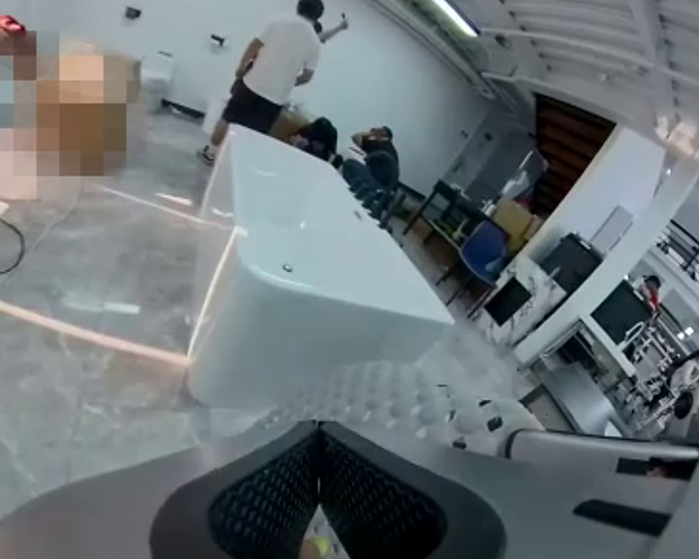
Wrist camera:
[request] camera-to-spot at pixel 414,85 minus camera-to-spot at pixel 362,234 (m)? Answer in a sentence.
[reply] From the camera, the spot at pixel 414,85 is more distant than the spot at pixel 362,234 by 2.63 m.
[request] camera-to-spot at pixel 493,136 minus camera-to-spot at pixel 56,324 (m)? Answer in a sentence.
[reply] From the camera, the spot at pixel 493,136 is more distant than the spot at pixel 56,324 by 4.17 m.
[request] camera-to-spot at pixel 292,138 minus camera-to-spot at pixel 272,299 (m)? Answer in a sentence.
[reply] From the camera, the spot at pixel 292,138 is more distant than the spot at pixel 272,299 by 2.43 m.
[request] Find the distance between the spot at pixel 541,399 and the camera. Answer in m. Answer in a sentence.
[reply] Looking through the camera, the spot at pixel 541,399 is about 0.52 m away.
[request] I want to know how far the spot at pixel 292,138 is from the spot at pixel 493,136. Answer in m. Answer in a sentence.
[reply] The actual distance between the spot at pixel 292,138 and the spot at pixel 493,136 is close to 3.91 m.
